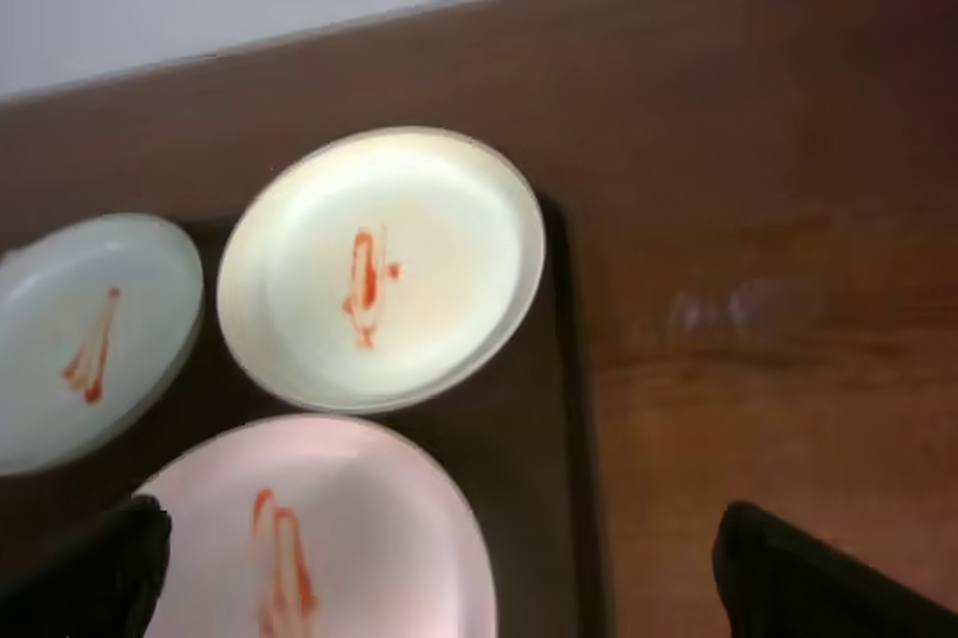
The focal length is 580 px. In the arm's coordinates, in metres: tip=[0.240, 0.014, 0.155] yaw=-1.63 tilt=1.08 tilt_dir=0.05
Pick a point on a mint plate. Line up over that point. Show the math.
Mint plate: at (54, 346)
Where the gripper would land: below the picture
Gap right in the picture ~ -0.285 m
Gap up in the picture ~ 0.173 m
Picture right, in the arm's axes = (cos(yaw), sin(yaw)) = (cos(-1.63), sin(-1.63)) = (-0.059, -0.998)
Picture up, in the arm's axes = (-sin(yaw), cos(yaw)) = (0.998, -0.059)
Move = gap right * picture right + gap up * picture up = -0.285 * (-0.059, -0.998) + 0.173 * (0.998, -0.059) = (0.189, 0.274) m
Target = tip + move = (0.240, 0.014) + (0.189, 0.274) = (0.429, 0.288) m
Length of the move = sqrt(0.189**2 + 0.274**2) = 0.333 m
Lined up before the move (within 0.02 m)? 0.333 >= 0.02, so no
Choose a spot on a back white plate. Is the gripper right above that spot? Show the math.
Back white plate: at (382, 266)
Where the gripper would land: below the picture
Gap right in the picture ~ -0.067 m
Gap up in the picture ~ 0.206 m
Picture right, in the arm's axes = (cos(yaw), sin(yaw)) = (cos(-1.63), sin(-1.63)) = (-0.059, -0.998)
Picture up, in the arm's axes = (-sin(yaw), cos(yaw)) = (0.998, -0.059)
Move = gap right * picture right + gap up * picture up = -0.067 * (-0.059, -0.998) + 0.206 * (0.998, -0.059) = (0.210, 0.055) m
Target = tip + move = (0.240, 0.014) + (0.210, 0.055) = (0.450, 0.069) m
Length of the move = sqrt(0.210**2 + 0.055**2) = 0.217 m
Lined up (within 0.02 m)? 0.217 >= 0.02, so no
